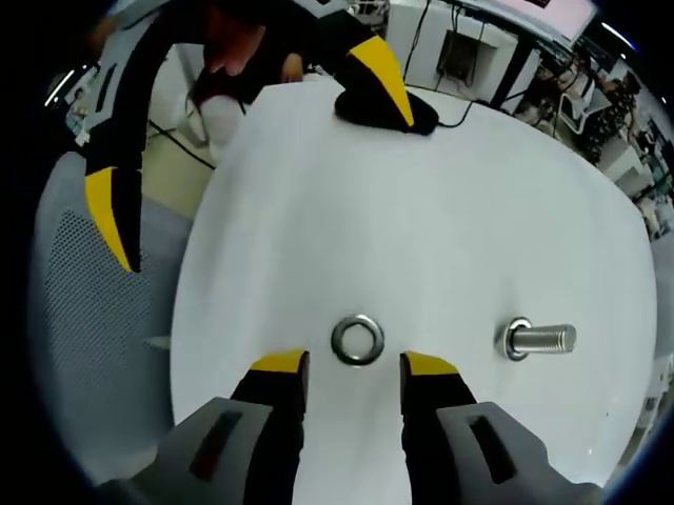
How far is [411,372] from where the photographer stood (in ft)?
0.268

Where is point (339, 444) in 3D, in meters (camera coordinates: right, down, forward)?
(-0.004, 0.135, 0.120)

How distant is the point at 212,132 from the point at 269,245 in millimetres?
719

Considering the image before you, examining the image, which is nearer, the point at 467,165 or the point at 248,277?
the point at 248,277

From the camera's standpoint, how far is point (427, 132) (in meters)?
0.195

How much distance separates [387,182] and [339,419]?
19.0 cm

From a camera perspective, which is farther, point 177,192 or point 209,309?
point 177,192

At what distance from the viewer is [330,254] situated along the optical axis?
164mm

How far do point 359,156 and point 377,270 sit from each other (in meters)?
0.109

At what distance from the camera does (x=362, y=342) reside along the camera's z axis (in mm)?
144

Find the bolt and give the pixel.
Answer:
[536,339]

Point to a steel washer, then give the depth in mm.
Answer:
(357, 339), 144 mm

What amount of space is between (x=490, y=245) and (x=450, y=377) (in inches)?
5.28

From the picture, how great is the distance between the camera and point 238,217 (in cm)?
17.6

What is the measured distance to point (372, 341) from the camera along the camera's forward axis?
5.66 inches

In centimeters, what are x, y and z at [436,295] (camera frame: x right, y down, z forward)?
(6.7, 2.7, 15.2)

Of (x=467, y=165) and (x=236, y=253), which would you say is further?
(x=467, y=165)

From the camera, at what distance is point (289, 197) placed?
0.180 m

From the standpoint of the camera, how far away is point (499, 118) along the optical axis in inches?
8.63
